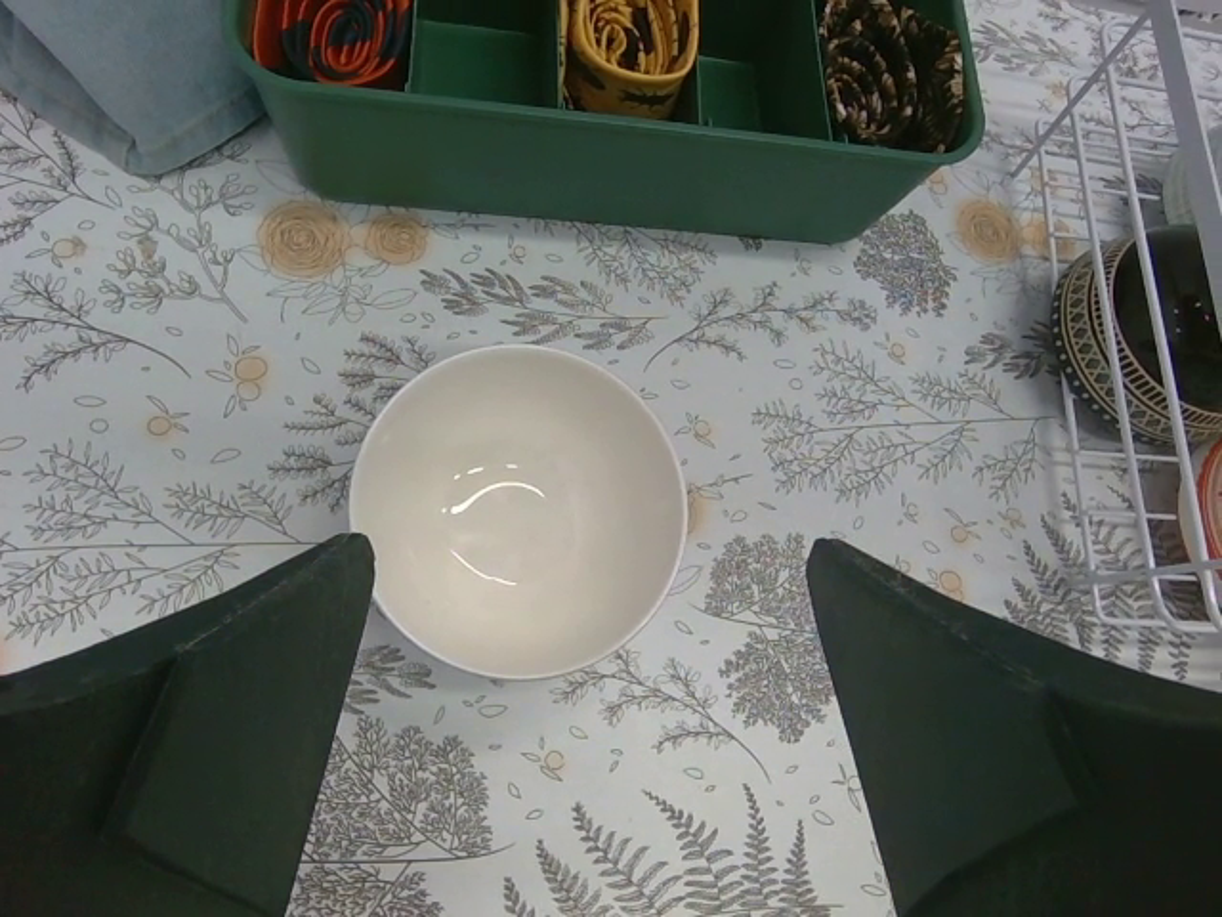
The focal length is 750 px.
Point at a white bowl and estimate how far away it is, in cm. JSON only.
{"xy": [520, 501], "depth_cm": 32.0}
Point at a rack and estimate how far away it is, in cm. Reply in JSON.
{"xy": [1083, 176], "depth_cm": 36.5}
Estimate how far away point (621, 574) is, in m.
0.28
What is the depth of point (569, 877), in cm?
29.0
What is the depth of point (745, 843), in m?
0.30
